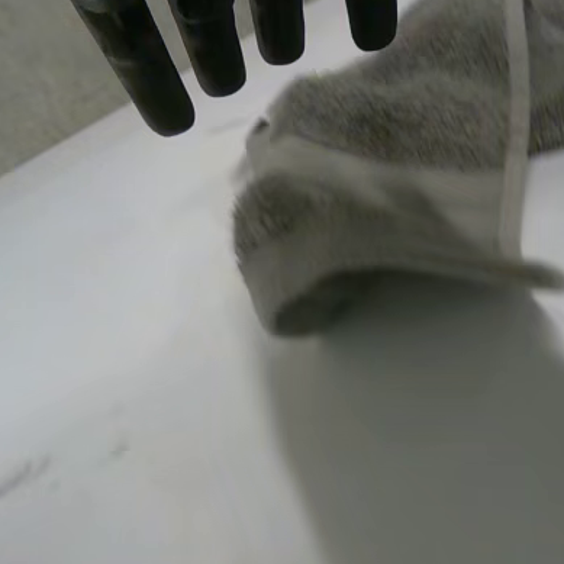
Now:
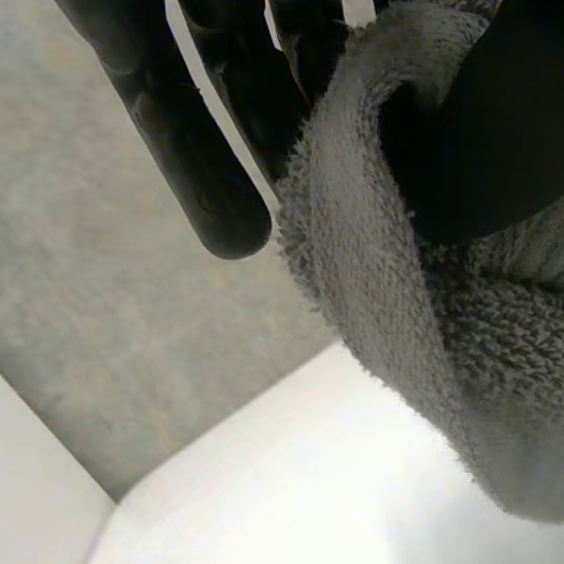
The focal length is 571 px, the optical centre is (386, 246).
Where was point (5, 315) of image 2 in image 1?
out of view
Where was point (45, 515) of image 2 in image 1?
out of view
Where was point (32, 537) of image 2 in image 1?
out of view
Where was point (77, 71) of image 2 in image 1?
out of view
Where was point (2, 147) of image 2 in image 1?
out of view
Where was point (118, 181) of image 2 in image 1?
out of view
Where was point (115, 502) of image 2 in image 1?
out of view
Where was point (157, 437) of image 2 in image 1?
out of view
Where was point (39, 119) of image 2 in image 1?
out of view
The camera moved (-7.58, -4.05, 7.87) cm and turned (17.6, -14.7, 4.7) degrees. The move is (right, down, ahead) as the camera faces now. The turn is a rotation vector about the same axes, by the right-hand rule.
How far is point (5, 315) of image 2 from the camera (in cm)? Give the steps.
Same point in image 1: out of view, so can't triangulate
Estimated depth: about 63.4 cm
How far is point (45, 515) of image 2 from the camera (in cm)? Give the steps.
Same point in image 1: out of view, so can't triangulate
Estimated depth: about 56.2 cm
